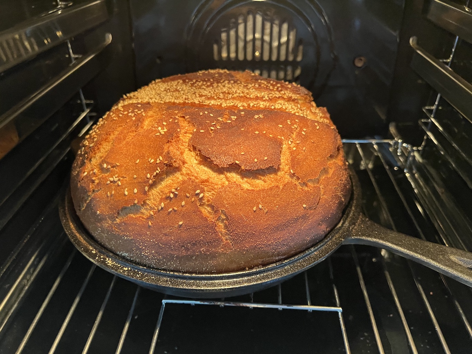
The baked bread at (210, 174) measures 23 cm across.
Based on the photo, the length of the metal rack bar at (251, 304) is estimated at 16 cm.
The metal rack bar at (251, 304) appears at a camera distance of 46 cm.
